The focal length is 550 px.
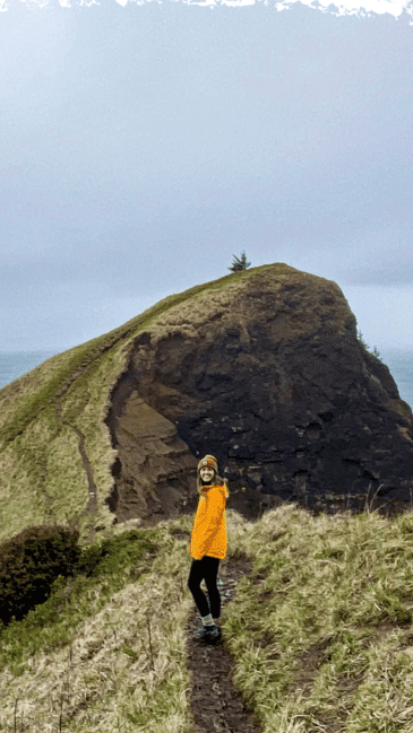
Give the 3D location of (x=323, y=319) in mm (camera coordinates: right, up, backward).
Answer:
(9531, 3859, -45995)

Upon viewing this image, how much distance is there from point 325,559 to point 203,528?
251 cm

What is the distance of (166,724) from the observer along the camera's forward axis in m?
6.97

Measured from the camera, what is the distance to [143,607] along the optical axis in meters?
11.7

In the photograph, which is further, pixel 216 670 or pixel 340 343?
pixel 340 343

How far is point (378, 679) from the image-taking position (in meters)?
6.50

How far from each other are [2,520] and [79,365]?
623 inches

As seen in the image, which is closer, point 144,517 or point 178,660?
point 178,660

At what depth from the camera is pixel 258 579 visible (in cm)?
1148

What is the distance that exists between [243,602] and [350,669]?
145 inches

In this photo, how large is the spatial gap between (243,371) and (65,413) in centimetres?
1343

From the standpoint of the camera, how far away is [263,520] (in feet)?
51.1

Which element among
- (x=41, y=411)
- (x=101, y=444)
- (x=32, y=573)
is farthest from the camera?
(x=41, y=411)

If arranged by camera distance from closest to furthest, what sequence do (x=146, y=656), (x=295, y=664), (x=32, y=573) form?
1. (x=295, y=664)
2. (x=146, y=656)
3. (x=32, y=573)

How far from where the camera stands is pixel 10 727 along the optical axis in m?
9.23

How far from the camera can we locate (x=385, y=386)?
157 ft

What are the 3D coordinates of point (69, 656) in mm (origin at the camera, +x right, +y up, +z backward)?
(-2682, -5677, -10861)

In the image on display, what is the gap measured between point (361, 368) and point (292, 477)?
11544 millimetres

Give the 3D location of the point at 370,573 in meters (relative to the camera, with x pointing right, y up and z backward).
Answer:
(2.48, -3.17, -8.73)

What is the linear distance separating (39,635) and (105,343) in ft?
104

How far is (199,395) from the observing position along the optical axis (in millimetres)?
39039

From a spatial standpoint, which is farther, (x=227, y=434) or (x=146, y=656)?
(x=227, y=434)

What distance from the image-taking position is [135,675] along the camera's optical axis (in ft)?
29.4
